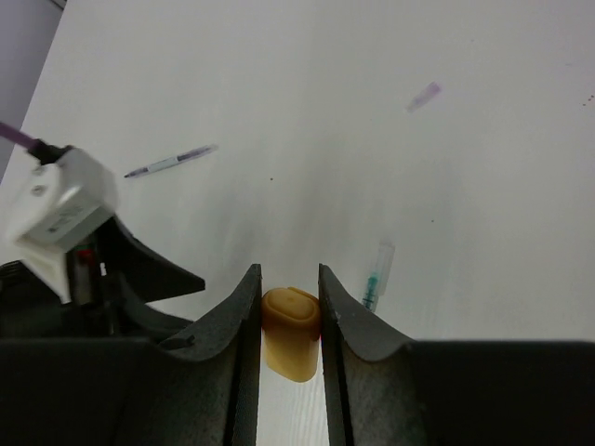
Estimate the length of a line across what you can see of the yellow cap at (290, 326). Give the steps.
Physical span: about 3.5 cm
Endpoints: (290, 287), (290, 380)
Span in the image = 380 - 287 = 93 px
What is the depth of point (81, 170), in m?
0.177
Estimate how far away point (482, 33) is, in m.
0.331
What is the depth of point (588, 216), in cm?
26.2
